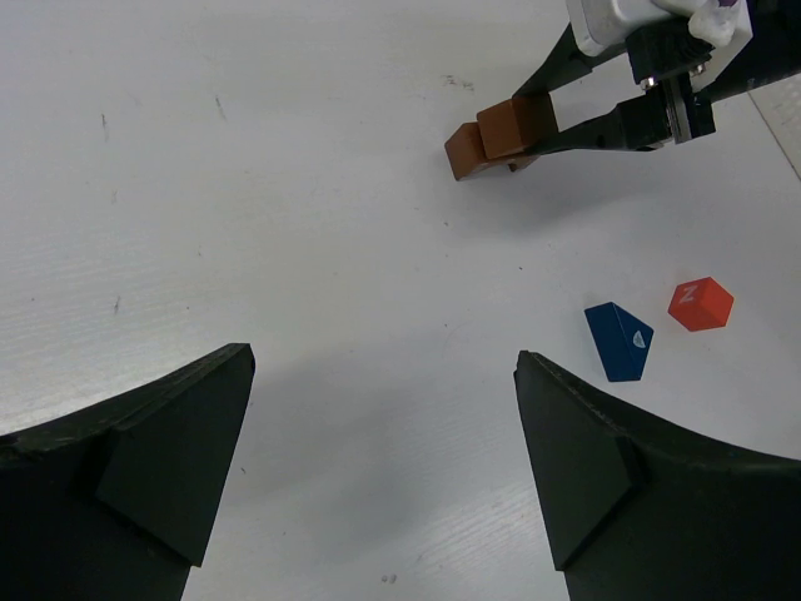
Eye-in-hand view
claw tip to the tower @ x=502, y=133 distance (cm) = 21.3
